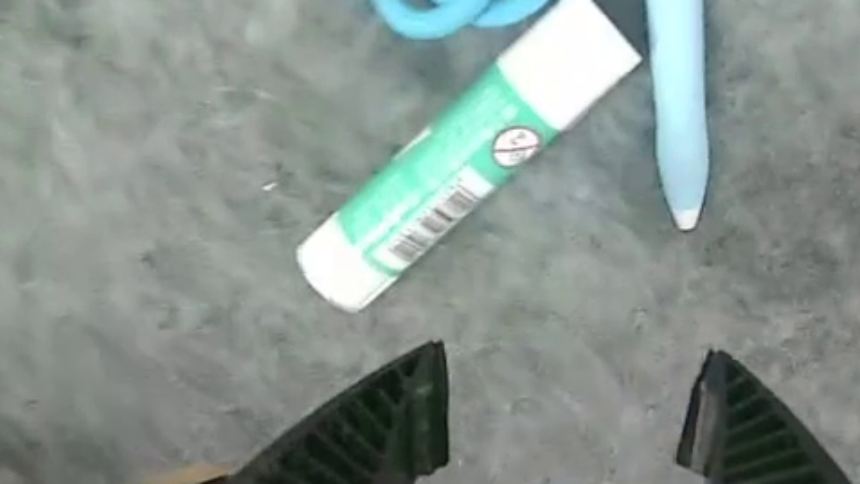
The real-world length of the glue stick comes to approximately eight centimetres.
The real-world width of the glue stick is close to two centimetres.
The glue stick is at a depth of fifteen centimetres.
